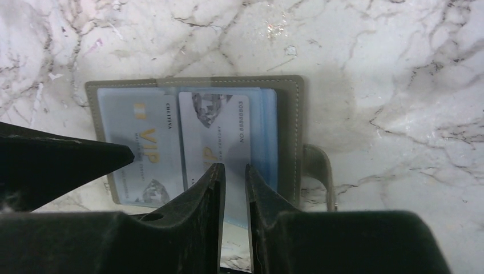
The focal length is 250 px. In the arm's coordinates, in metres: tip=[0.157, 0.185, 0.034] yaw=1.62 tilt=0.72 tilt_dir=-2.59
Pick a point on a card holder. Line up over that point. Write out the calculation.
Card holder: pixel (296, 152)
Going straight down, the gripper lands at: (241, 164)
Offset right in the image ≈ 0.032 m
Offset up in the image ≈ 0.007 m
Image right, in the arm's axes = (cos(yaw), sin(yaw)) = (cos(1.62), sin(1.62)) = (-0.049, 0.999)
Image up, in the arm's axes = (-sin(yaw), cos(yaw)) = (-0.999, -0.049)
Move = offset right × image right + offset up × image up = 0.032 × (-0.049, 0.999) + 0.007 × (-0.999, -0.049) = (-0.009, 0.032) m
Target = tip + move = (0.157, 0.185) + (-0.009, 0.032) = (0.148, 0.217) m
Length of the move = √((-0.009)² + 0.032²) = 0.033 m
Already lined up (within 0.02 m)? 0.033 ≥ 0.02, so no
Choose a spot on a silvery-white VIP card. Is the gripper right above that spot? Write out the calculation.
Silvery-white VIP card: pixel (138, 109)
Going straight down, the gripper lands at: (241, 164)
Offset right in the image ≈ -0.079 m
Offset up in the image ≈ 0.032 m
Image right, in the arm's axes = (cos(yaw), sin(yaw)) = (cos(1.62), sin(1.62)) = (-0.049, 0.999)
Image up, in the arm's axes = (-sin(yaw), cos(yaw)) = (-0.999, -0.049)
Move = offset right × image right + offset up × image up = -0.079 × (-0.049, 0.999) + 0.032 × (-0.999, -0.049) = (-0.028, -0.080) m
Target = tip + move = (0.157, 0.185) + (-0.028, -0.080) = (0.129, 0.105) m
Length of the move = √((-0.028)² + (-0.080)²) = 0.085 m
Lined up (within 0.02 m)? 0.085 ≥ 0.02, so no
